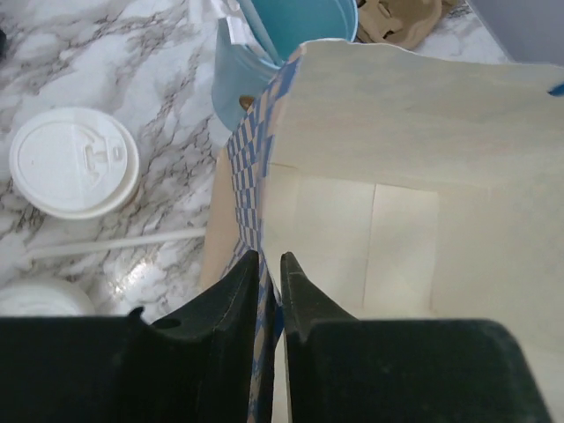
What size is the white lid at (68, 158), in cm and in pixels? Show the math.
Actual size ≈ 7.7 cm
Edge pixels: (68, 108), (68, 211)
Apparent size = 211 - 108 = 103 px
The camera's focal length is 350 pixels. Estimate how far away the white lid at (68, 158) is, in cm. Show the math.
Distance from the camera = focal length * actual size / apparent size = 350 * 7.7 / 103 = 26.2 cm
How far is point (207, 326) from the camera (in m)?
0.072
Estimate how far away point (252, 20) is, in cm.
28.3
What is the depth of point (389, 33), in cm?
39.0
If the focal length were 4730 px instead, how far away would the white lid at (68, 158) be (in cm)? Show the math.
Distance from the camera = focal length * actual size / apparent size = 4730 * 7.7 / 103 = 353.6 cm
